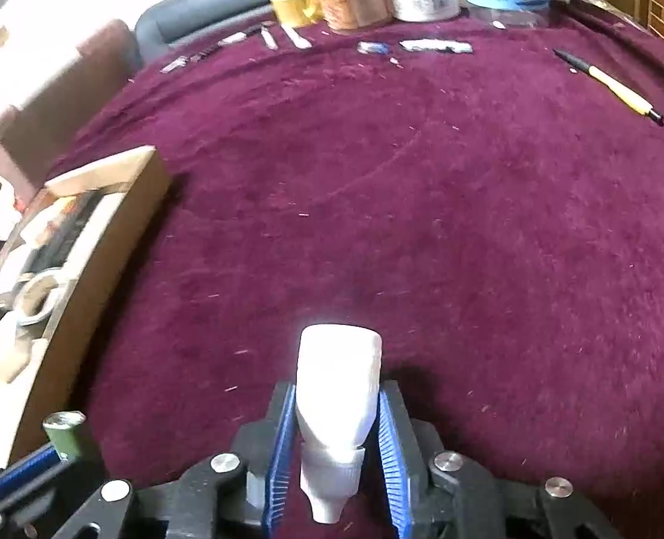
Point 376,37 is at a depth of 34.1 centimeters.
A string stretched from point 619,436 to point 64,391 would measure 29.1 centimeters.
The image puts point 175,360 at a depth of 17.7 centimeters.
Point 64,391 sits 17.8 centimeters from the camera.
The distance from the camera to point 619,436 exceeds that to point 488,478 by 3.2 centimeters.
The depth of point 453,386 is 13.3 centimeters.
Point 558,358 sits 12.5 centimeters from the camera.
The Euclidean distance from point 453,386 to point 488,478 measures 6.8 centimeters.
